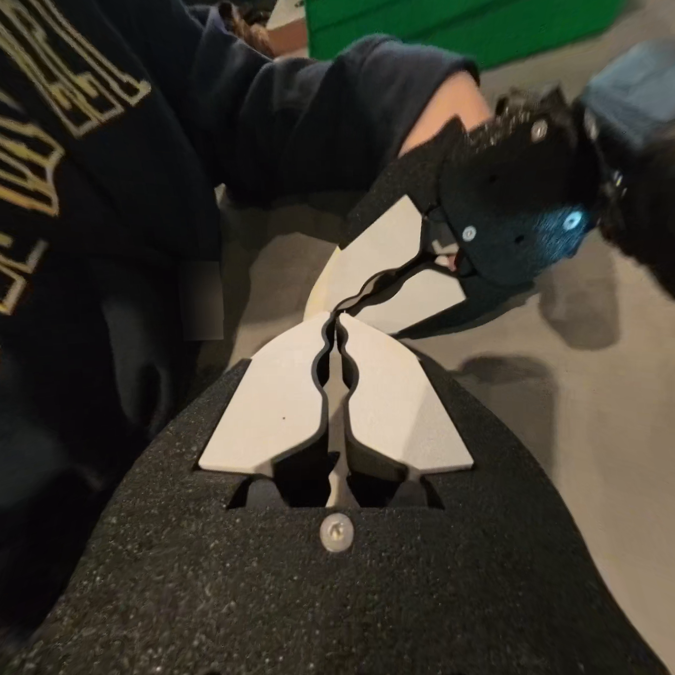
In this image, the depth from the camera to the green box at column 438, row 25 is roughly 10.3 inches.
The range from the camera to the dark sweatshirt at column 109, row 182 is 6.2 inches.
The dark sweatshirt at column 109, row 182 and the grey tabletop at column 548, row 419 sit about 10.6 inches from each other.
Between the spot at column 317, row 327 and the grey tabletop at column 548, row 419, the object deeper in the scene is the grey tabletop at column 548, row 419.
